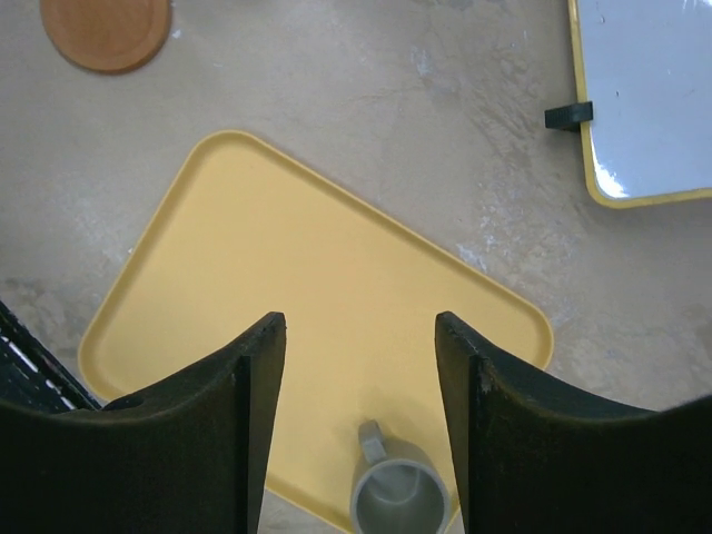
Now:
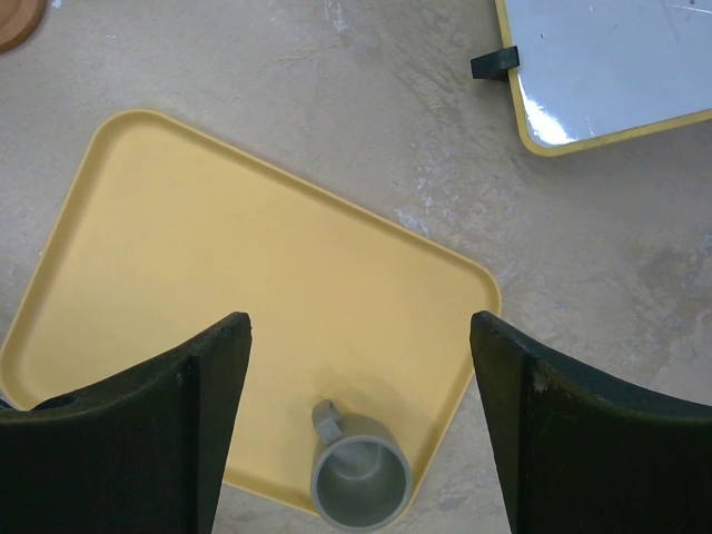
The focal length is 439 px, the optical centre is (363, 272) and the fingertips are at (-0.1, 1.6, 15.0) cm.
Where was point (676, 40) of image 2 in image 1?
out of view
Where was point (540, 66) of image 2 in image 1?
[612, 121]
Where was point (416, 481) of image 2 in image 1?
[453, 511]
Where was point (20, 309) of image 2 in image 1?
[106, 300]
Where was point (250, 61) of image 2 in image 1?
[337, 96]
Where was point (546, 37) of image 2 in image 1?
[621, 95]
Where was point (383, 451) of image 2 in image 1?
[422, 477]
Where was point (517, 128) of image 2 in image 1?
[585, 178]
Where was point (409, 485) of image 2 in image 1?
[447, 515]
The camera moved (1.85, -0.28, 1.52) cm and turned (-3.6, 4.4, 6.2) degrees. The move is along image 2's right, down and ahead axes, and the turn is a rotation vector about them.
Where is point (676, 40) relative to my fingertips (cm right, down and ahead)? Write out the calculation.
In image 1: out of view, so can't triangulate
Depth ≈ 25.9 cm
Right of the camera ≈ 18.8 cm
Down from the camera ≈ -13.9 cm
Offset = (right, down, depth) - fingertips = (18.8, -13.9, 25.9) - (-0.1, 1.6, 15.0) = (18.9, -15.5, 10.9) cm
If I closed now, would that point be between the fingertips? no
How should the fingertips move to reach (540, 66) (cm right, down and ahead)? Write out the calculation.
In image 1: (612, 121)
Lens distortion: small, but the parallax is too slight for a reliable depth
Depth ≈ 29.1 cm
Right of the camera ≈ 11.9 cm
Down from the camera ≈ -13.9 cm
Offset = (right, down, depth) - fingertips = (11.9, -13.9, 29.1) - (-0.1, 1.6, 15.0) = (12.0, -15.5, 14.1) cm
If I closed now, would that point be between the fingertips? no
